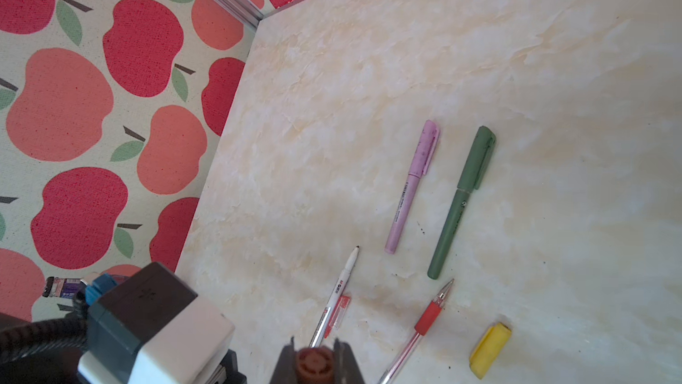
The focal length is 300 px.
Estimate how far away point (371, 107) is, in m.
0.401
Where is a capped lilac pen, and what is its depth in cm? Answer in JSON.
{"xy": [414, 186], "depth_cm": 31.9}
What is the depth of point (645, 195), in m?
0.206
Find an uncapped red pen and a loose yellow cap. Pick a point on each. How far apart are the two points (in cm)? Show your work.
Uncapped red pen: pixel (421, 327), depth ≈ 27.4 cm
Loose yellow cap: pixel (489, 350), depth ≈ 23.3 cm
Offset in the image plane ≈ 3.7 cm
Depth offset = 27.4 − 23.3 = 4.1 cm
Straight-line distance = √(offset in the image plane² + depth offset²) = √(3.7² + 4.1²) = 5.5 cm
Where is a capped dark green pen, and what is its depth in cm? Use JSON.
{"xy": [461, 202], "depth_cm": 27.8}
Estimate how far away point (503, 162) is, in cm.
27.3
